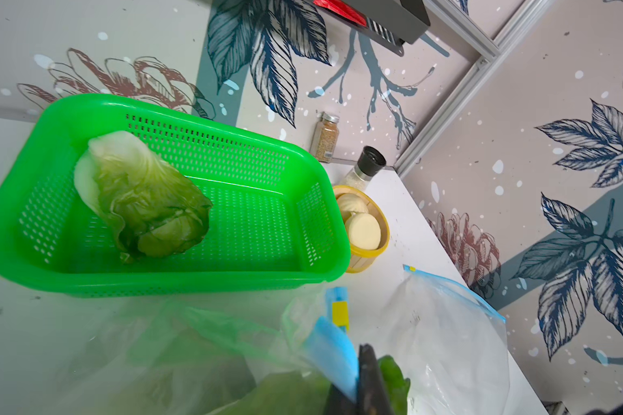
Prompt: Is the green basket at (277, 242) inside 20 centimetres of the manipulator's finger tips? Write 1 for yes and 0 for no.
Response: 0

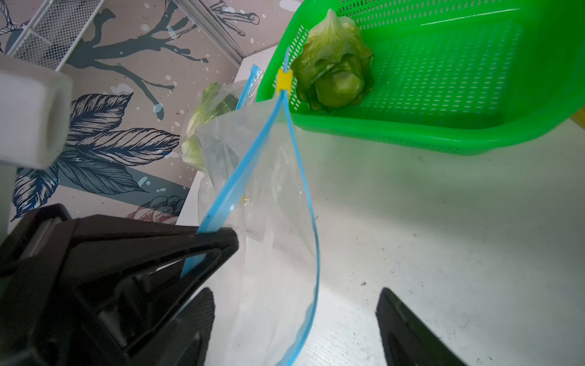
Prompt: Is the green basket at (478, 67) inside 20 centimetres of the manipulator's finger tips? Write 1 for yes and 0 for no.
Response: 0

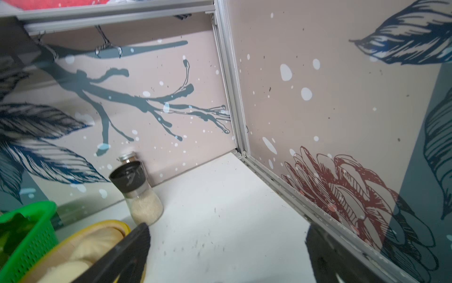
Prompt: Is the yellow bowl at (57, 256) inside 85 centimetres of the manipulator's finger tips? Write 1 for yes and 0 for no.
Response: 1

